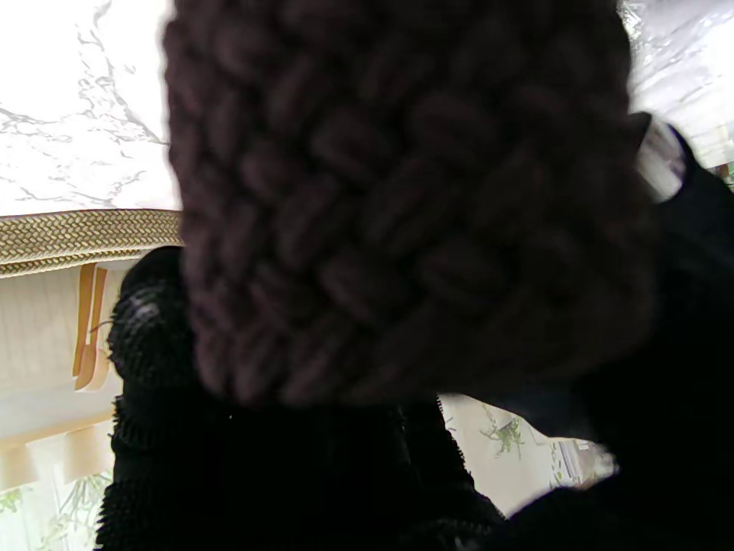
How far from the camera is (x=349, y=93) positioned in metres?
0.05

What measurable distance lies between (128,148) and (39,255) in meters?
0.14

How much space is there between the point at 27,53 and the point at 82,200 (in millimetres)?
171

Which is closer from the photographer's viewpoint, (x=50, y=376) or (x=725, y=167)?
(x=50, y=376)

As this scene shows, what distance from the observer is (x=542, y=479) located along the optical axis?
0.90 metres

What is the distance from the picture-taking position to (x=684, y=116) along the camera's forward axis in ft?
1.25

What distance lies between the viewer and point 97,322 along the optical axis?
18.84 inches

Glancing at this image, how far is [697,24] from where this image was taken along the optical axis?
22.2 cm

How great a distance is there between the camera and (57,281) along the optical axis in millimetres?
468

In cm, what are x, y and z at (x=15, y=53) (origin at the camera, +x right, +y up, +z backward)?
(-12.6, 8.0, -14.7)

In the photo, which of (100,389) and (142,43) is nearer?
(142,43)

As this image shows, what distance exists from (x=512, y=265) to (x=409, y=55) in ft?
0.09

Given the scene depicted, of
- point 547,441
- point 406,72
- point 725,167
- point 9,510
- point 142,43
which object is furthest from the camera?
point 547,441

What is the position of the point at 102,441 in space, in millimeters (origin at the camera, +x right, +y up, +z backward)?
(-287, -180, -447)

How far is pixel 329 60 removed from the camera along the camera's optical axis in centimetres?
5.1

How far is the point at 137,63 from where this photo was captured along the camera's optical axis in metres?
0.17

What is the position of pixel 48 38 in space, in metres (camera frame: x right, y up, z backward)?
(-0.111, 0.083, -0.144)

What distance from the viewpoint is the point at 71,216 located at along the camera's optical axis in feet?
1.02

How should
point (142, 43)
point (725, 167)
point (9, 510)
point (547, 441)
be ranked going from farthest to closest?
point (547, 441) > point (725, 167) > point (9, 510) > point (142, 43)

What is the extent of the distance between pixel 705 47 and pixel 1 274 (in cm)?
50.3

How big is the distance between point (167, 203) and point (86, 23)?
0.696 ft

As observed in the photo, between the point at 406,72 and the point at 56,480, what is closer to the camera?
the point at 406,72

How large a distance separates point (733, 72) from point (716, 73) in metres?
0.01
